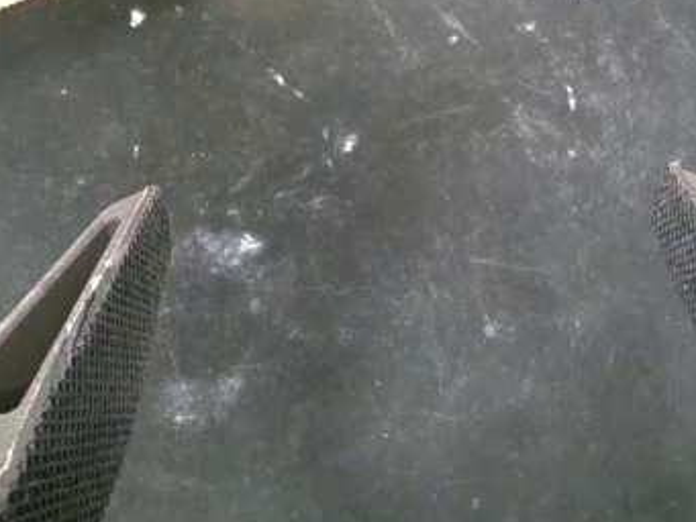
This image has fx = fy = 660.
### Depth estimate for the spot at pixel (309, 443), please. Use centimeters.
22.4 centimeters

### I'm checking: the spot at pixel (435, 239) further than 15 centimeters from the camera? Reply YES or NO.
YES

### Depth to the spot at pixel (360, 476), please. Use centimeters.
22.5 centimeters

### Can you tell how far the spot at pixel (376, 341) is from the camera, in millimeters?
236 millimeters

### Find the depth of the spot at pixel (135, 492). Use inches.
8.2 inches

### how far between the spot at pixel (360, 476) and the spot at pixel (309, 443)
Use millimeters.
20 millimeters

